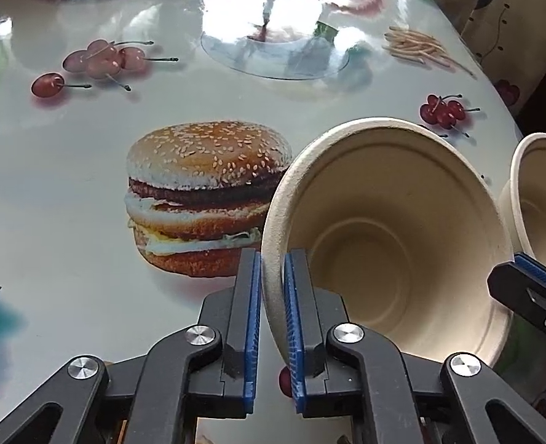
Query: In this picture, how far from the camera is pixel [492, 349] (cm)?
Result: 14.5 centimetres
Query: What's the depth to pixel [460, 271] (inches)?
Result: 7.0 inches
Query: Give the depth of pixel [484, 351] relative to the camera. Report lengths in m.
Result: 0.147 metres
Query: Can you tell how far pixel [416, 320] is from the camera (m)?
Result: 0.184 metres
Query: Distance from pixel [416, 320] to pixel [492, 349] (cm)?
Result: 4.6 centimetres
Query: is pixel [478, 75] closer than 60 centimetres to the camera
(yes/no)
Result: yes
